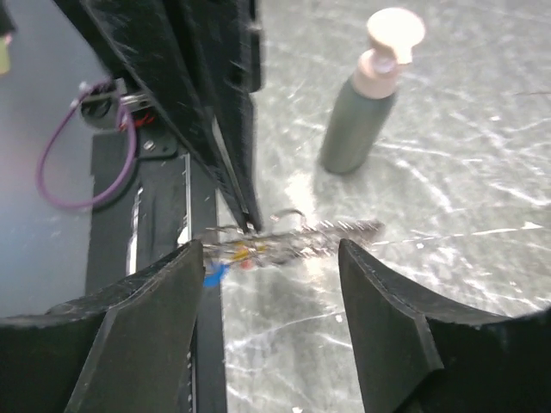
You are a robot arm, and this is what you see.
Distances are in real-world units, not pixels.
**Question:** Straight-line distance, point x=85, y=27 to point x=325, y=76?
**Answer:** The estimated distance from point x=325, y=76 to point x=85, y=27 is 18.2 inches.

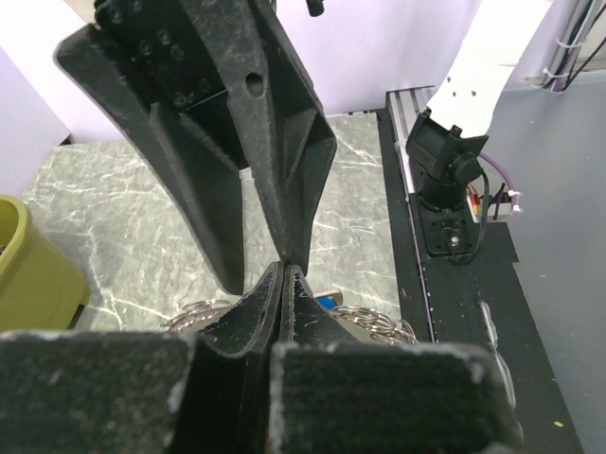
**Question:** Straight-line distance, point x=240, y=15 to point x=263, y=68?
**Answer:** The estimated distance from point x=263, y=68 to point x=240, y=15 is 0.7 inches.

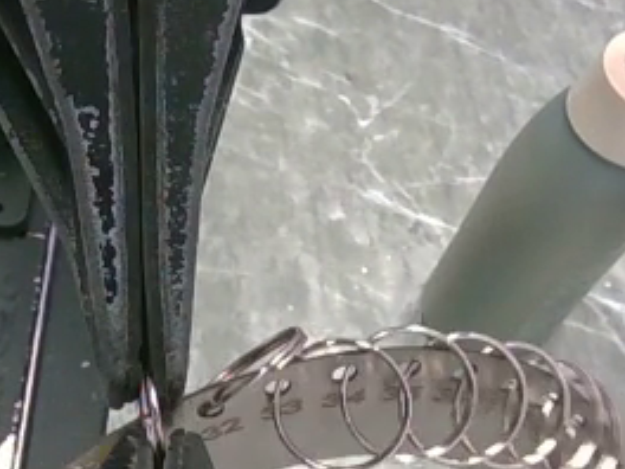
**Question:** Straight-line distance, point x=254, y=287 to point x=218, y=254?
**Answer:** The estimated distance from point x=218, y=254 to point x=254, y=287 is 1.0 inches.

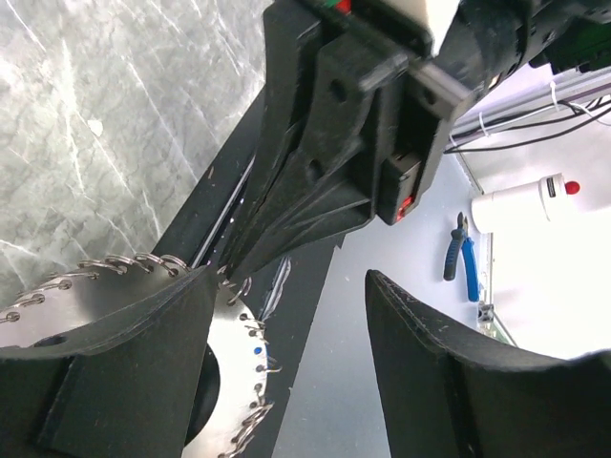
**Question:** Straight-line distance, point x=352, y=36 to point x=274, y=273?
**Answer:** The estimated distance from point x=274, y=273 to point x=352, y=36 is 8.9 inches.

